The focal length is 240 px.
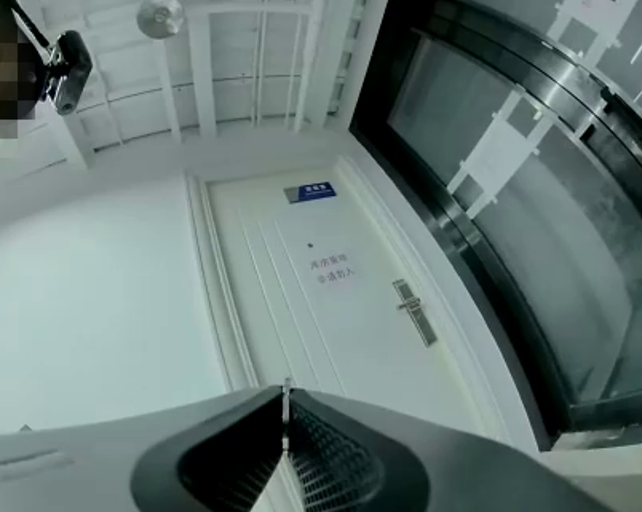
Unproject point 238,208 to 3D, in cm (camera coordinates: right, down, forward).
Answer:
(-41.2, -24.7, 116.7)

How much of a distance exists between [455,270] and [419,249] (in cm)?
23.2

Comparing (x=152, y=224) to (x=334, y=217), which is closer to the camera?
(x=152, y=224)

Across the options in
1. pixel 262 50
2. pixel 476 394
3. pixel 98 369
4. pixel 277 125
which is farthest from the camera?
pixel 277 125

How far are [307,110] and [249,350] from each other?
154.4 centimetres

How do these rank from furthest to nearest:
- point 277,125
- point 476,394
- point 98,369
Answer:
point 277,125 > point 476,394 > point 98,369

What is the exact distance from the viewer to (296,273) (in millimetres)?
1038

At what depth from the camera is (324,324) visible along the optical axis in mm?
943

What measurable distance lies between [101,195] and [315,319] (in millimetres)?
1311

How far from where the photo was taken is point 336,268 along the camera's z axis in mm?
1094

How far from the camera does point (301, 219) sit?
120.6 centimetres

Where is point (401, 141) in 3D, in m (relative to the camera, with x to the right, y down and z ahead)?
(0.522, -0.736, 1.455)

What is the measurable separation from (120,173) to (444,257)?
1.883 meters

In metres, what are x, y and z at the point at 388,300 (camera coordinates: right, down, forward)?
(0.308, 0.199, 1.063)

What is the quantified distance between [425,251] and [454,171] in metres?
0.465

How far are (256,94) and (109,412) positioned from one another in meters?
1.847

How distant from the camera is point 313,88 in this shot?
4.619 feet

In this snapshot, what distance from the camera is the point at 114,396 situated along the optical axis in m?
0.575

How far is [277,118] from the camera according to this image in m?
1.639

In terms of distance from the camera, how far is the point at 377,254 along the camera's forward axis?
1.189 meters

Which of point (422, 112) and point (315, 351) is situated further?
point (422, 112)

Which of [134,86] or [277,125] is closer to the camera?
[134,86]

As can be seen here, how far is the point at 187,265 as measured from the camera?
90.4cm
